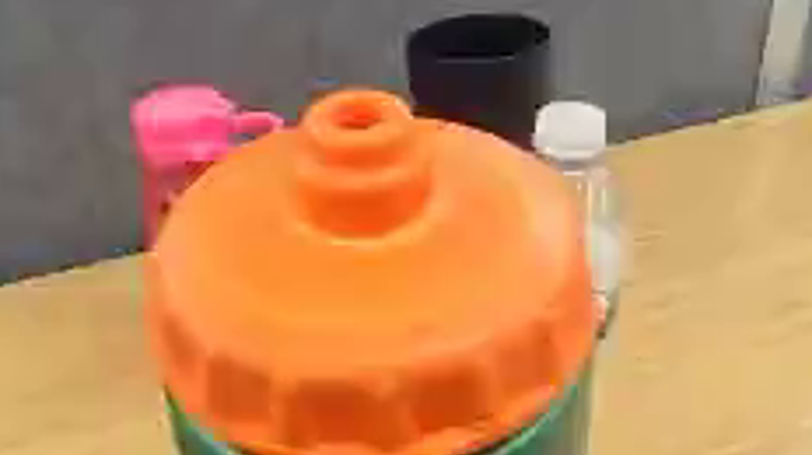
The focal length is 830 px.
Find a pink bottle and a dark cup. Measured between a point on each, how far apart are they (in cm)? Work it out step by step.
Pink bottle: at (187, 124), depth: about 43.9 cm
Dark cup: at (474, 64), depth: about 45.9 cm
Offset across the image: about 15.8 cm
Depth offset = 45.9 - 43.9 = 2.0 cm
Total distance = sqrt(offset across the image^2 + depth offset^2) = sqrt(15.8^2 + 2.0^2) = 15.9 cm
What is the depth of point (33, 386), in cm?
52.8
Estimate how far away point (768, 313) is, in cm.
52.8
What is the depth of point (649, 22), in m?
0.708
